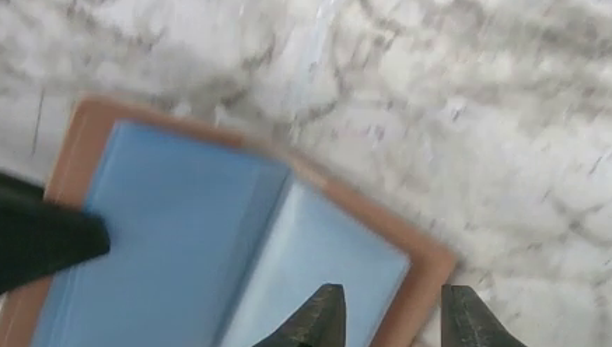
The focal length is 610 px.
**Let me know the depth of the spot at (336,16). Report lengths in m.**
~0.248 m

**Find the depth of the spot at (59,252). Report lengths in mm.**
~212 mm

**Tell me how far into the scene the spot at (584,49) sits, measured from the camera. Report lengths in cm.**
~20.8 cm

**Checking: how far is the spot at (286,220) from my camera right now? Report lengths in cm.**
~24.1 cm

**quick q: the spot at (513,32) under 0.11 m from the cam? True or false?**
False

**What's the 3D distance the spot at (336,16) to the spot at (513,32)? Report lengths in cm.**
~7.0 cm

